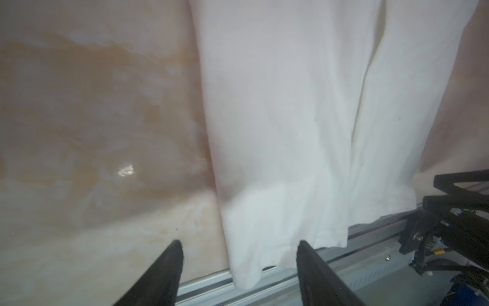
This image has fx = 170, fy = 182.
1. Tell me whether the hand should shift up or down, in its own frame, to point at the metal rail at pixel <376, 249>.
down
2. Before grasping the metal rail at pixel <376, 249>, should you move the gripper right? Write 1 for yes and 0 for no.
1
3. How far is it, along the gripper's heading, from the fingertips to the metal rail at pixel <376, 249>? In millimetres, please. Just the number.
101
